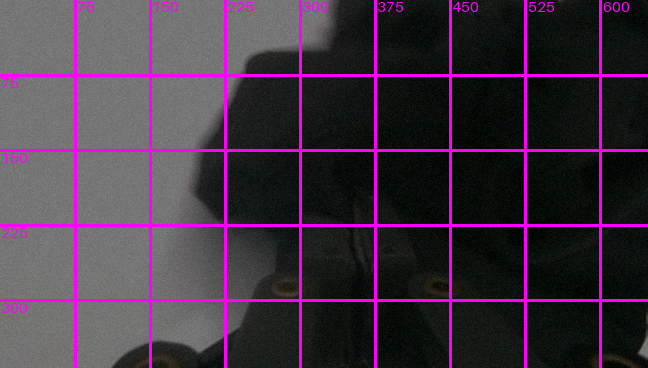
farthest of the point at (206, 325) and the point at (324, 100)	the point at (206, 325)
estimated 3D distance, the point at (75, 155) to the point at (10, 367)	7.0 cm
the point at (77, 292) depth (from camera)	12.1 cm
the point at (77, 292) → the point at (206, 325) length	4.1 cm
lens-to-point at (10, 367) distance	10.6 cm
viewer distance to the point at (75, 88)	15.3 cm
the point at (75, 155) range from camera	14.1 cm
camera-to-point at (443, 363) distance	6.0 cm
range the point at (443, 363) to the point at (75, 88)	15.8 cm
